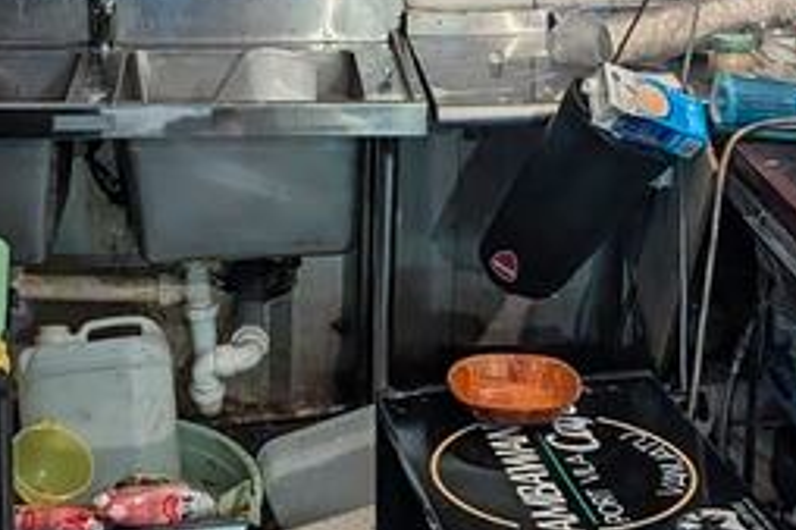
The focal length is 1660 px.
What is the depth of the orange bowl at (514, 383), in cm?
244.5
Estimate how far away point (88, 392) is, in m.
2.818
